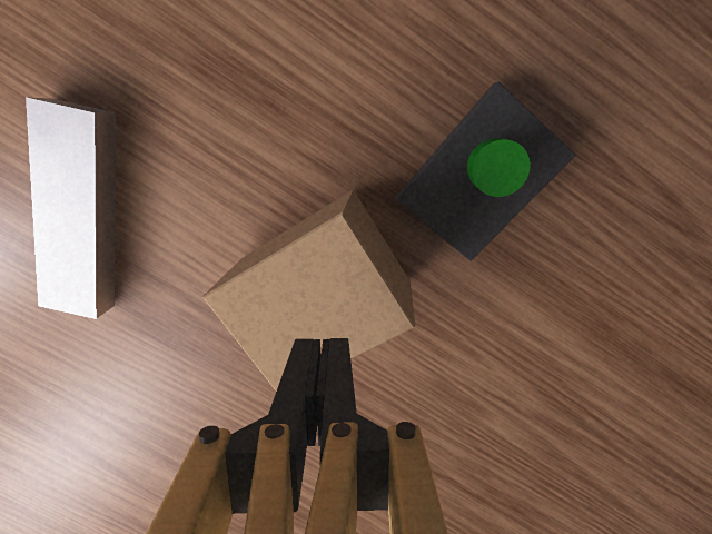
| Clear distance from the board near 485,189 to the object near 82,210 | 13.9 cm |
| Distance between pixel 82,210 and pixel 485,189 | 18.7 cm |
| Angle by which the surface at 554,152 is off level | 0° |
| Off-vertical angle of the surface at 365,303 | 90° |
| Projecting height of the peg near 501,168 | 1.2 cm |
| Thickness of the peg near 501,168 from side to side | 2.3 cm |
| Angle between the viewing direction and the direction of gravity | 20° |
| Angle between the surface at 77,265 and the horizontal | 0° |
